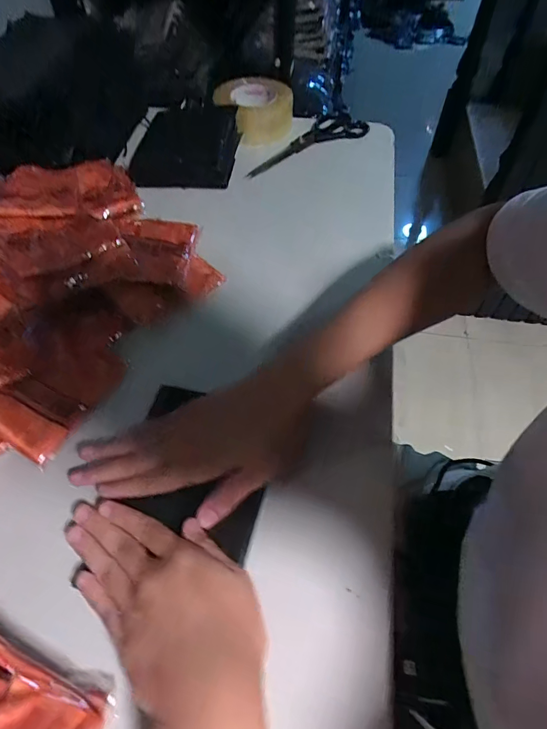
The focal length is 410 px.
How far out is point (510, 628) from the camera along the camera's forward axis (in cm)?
28.9

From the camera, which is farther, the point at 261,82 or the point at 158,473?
the point at 261,82

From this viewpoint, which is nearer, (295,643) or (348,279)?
(295,643)

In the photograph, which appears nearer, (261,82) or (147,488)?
(147,488)

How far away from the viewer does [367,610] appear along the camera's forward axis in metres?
0.294

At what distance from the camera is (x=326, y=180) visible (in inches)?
28.39

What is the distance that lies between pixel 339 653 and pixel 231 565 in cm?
9.4

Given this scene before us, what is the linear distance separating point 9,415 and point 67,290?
5.46 inches

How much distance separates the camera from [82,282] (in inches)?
17.44

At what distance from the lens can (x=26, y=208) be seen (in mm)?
465

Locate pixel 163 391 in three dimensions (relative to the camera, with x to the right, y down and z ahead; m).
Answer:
(-0.109, 0.026, 0.401)

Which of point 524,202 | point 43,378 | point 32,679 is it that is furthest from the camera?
point 43,378

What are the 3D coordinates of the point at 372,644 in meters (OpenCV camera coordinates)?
(0.069, 0.196, 0.284)

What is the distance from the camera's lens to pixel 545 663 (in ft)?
0.827

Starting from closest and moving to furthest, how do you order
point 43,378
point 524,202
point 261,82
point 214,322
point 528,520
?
point 528,520
point 524,202
point 43,378
point 214,322
point 261,82

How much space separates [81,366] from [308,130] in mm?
544

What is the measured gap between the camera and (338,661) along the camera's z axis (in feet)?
0.911

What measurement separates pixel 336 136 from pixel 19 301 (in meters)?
0.539

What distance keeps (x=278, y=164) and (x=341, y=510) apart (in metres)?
0.532

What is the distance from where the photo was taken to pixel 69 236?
1.512 ft

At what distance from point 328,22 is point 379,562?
1.318 meters

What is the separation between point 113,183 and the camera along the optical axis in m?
0.544

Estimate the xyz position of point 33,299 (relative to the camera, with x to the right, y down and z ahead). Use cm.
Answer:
(-24.2, -6.5, 41.0)
